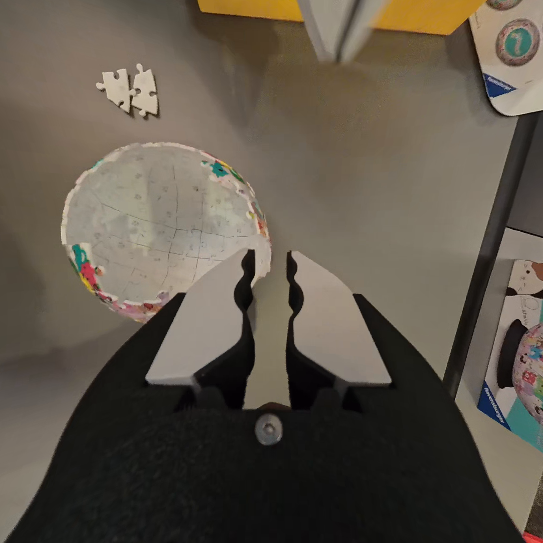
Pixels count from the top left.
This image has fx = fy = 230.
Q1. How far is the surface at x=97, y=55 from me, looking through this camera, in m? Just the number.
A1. 0.218

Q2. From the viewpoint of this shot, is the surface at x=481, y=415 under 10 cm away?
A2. No

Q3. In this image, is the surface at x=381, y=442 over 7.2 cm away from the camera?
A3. No

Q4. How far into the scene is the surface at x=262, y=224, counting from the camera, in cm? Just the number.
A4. 14.5

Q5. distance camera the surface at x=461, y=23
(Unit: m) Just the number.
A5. 0.232

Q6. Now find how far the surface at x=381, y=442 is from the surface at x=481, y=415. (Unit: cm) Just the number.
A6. 37.3

